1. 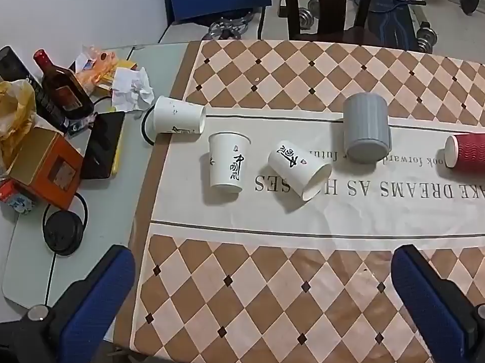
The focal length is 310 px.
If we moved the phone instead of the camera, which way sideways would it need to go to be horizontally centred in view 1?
Right.

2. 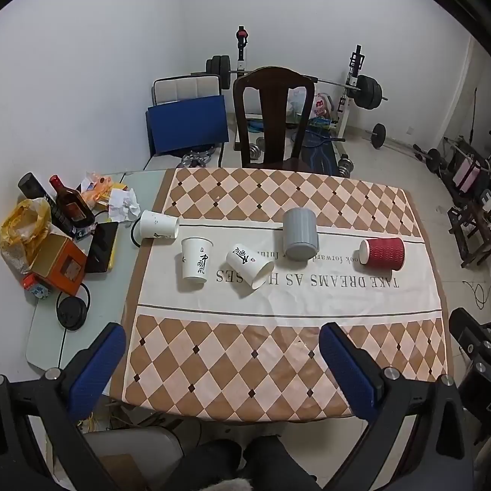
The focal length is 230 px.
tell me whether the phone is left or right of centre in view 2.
Left.

